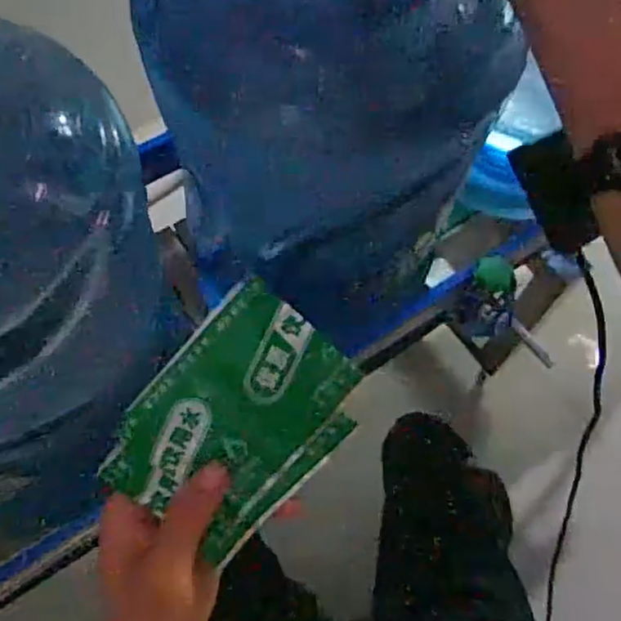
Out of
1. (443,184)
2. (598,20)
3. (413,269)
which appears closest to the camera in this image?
(598,20)

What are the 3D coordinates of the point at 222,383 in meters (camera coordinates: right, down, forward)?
(-0.043, 0.036, 0.314)

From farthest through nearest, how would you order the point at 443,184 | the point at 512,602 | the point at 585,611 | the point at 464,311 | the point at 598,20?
the point at 585,611 → the point at 512,602 → the point at 464,311 → the point at 443,184 → the point at 598,20

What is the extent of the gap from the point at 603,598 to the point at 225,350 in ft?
2.55

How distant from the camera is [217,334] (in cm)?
31.1

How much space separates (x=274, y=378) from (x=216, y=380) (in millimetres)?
28

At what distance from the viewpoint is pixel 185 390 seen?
31.3 cm

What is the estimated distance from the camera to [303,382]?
316 mm

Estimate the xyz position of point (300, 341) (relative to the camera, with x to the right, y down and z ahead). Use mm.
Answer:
(-5, 15, 314)

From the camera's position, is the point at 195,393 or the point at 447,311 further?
the point at 447,311

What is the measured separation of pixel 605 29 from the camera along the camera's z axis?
30.8cm

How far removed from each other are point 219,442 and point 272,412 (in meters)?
0.03

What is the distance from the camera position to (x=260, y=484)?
32.0 cm

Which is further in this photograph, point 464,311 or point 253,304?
point 464,311

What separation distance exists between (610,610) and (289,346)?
75.9 cm

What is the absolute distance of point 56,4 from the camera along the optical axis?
1157 millimetres

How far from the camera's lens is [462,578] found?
744mm

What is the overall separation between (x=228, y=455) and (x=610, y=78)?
264mm

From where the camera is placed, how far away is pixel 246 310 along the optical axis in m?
0.31

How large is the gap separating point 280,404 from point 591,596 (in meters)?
0.75

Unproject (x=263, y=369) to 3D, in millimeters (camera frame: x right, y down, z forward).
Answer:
(-23, 29, 315)

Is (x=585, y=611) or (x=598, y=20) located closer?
(x=598, y=20)

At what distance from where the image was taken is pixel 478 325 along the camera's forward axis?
648 millimetres
